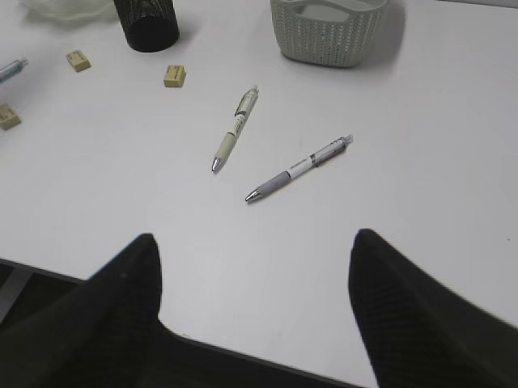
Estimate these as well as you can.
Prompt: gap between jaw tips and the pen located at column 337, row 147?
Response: approximately 326 mm

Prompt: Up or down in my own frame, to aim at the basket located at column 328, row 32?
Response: up

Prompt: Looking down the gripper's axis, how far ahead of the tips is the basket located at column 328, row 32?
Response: approximately 405 mm

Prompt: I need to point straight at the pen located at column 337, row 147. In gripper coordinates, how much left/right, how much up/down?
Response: 93 mm to the right / 74 mm down

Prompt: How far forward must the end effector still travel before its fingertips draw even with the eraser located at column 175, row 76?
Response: approximately 424 mm

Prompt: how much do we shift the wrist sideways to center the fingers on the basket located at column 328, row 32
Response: 94 mm to the right

